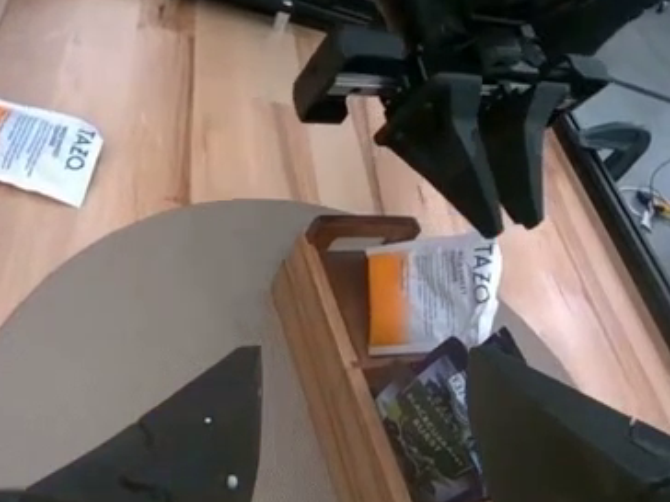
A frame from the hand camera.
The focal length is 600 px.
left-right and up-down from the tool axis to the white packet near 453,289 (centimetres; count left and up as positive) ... [-6.0, -6.3]
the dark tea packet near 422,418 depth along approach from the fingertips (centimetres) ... 13.6
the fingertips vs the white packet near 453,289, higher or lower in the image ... lower
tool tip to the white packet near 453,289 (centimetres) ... 21.0
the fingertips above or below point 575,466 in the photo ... above
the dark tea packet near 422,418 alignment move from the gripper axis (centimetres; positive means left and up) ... [-3.8, -10.4]
